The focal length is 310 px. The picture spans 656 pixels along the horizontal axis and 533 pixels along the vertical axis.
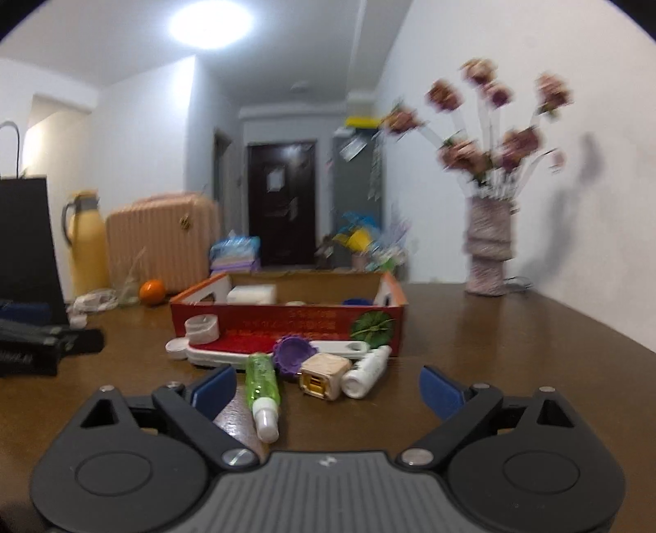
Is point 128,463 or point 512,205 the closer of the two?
point 128,463

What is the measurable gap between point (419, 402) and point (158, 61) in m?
3.63

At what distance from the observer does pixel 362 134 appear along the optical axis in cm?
290.2

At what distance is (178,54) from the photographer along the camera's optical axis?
205.5cm

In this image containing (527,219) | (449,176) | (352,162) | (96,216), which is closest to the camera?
(96,216)

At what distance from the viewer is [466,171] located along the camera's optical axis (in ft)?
1.71

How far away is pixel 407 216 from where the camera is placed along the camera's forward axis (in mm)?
2193

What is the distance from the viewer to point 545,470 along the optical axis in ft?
0.14

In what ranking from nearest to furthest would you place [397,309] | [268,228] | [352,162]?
[397,309], [352,162], [268,228]

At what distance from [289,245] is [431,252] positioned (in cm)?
342.2

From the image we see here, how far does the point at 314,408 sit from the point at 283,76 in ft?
13.04

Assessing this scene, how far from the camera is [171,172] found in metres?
2.50

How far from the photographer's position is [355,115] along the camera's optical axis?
11.324 ft

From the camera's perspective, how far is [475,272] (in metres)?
0.69

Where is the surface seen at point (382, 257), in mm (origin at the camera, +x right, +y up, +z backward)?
(377, 278, -2182)

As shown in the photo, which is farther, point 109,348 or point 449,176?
point 449,176

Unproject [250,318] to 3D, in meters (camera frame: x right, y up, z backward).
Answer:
(-0.106, -0.029, -0.393)

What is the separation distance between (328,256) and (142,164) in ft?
8.64

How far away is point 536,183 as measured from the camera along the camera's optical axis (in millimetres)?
686

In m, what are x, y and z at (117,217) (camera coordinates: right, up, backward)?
(-0.533, 0.197, -0.609)

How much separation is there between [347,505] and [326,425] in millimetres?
233

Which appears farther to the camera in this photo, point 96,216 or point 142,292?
point 96,216

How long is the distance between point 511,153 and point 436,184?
3.603 feet
